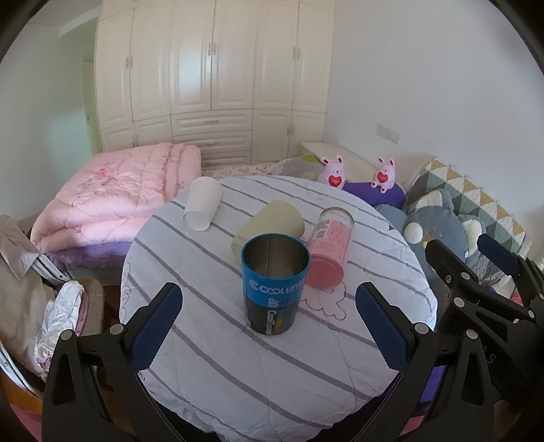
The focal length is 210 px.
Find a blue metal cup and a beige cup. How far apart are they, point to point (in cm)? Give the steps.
Blue metal cup: at (274, 260), depth ≈ 23.2 cm
Beige cup: at (280, 217), depth ≈ 31.9 cm
Difference across the image ≈ 5.2 cm
Depth difference = 31.9 - 23.2 = 8.7 cm
Distance = sqrt(difference across the image^2 + depth difference^2) = sqrt(5.2^2 + 8.7^2) = 10.1 cm
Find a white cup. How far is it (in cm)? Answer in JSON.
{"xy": [204, 190], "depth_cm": 38.4}
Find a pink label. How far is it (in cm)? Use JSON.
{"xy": [331, 237], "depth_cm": 28.6}
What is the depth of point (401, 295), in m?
0.271
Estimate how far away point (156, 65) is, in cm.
129.9
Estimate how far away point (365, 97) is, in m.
1.358
